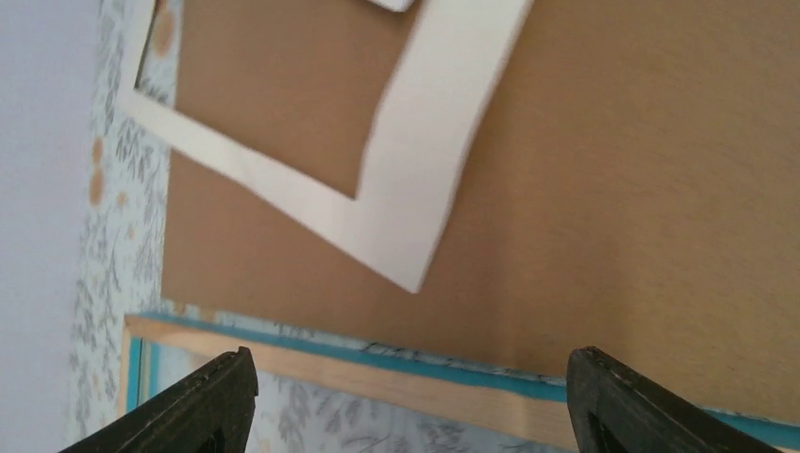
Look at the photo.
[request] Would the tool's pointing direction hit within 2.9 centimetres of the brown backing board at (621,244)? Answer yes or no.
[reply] no
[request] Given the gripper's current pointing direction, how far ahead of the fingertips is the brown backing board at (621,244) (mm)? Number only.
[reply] 51
